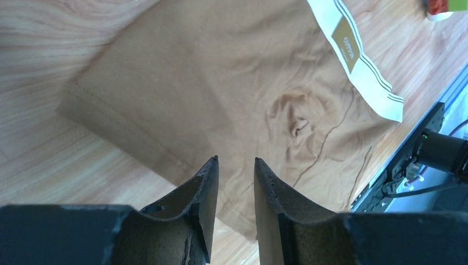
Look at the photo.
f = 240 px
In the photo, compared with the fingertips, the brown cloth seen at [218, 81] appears higher.
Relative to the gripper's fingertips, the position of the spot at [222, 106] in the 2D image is higher.
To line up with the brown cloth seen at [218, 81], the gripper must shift left.
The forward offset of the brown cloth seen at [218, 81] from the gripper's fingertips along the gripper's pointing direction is 5.2cm.
